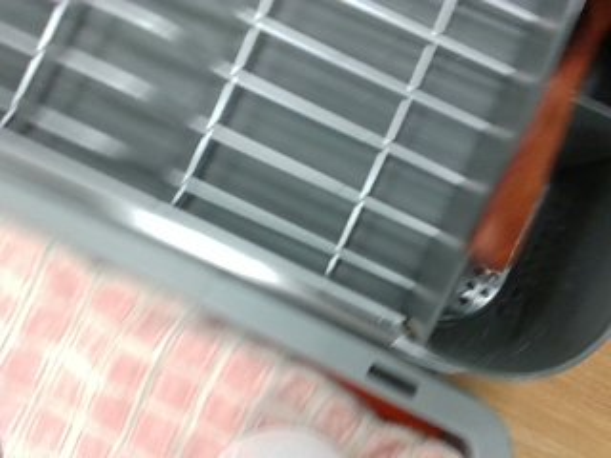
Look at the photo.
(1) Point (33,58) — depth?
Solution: 0.312 m
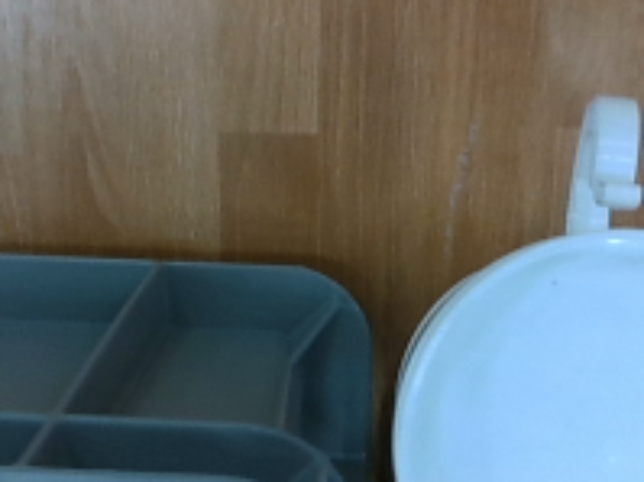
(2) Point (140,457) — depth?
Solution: 0.186 m
